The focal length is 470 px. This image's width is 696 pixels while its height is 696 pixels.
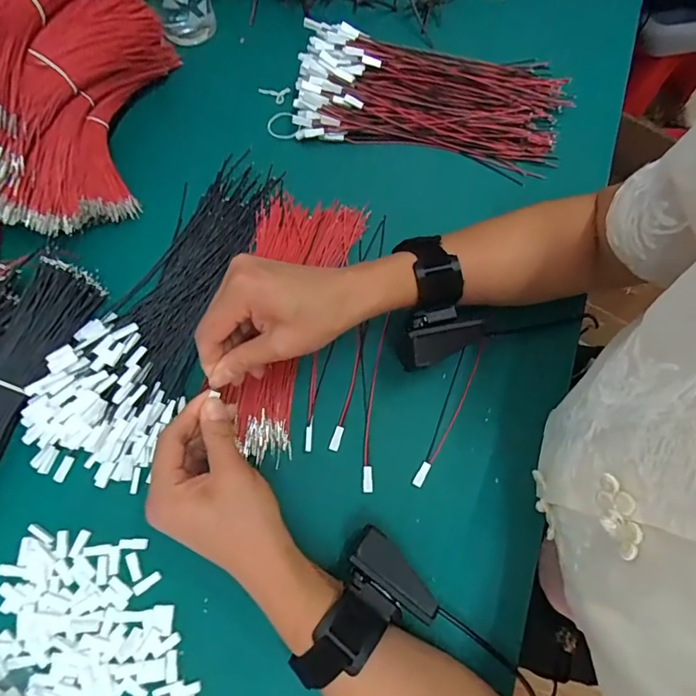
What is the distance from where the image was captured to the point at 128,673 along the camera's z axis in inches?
13.59

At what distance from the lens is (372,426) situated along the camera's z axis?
1.275ft

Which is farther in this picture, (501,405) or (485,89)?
(485,89)

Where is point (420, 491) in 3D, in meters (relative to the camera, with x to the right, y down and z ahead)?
(0.058, 0.113, 0.374)

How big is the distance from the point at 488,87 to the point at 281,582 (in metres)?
0.492

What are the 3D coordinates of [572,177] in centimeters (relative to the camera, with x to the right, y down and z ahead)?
(23.1, -17.5, 46.6)

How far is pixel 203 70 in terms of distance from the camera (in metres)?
0.527

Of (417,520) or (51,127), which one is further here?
(51,127)

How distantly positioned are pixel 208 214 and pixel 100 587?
31.7cm

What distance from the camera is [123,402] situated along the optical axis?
0.391m

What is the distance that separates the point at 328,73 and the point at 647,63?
36.28 inches

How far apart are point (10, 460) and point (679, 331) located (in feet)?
1.526

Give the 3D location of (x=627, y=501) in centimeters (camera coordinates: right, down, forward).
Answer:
(14.8, 8.1, 24.3)

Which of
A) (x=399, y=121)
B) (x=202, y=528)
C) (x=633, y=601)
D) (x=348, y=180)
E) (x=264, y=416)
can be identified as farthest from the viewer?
(x=348, y=180)

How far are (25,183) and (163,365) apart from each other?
187 mm

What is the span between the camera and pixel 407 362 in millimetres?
366

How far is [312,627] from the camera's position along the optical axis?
297mm

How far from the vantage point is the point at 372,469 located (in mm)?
379

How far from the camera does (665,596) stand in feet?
0.715

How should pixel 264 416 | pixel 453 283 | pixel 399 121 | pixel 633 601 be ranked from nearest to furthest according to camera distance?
1. pixel 633 601
2. pixel 453 283
3. pixel 264 416
4. pixel 399 121

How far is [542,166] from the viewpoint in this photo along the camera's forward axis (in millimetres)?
465

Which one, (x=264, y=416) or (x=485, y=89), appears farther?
(x=485, y=89)

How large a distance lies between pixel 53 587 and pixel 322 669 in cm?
21.3
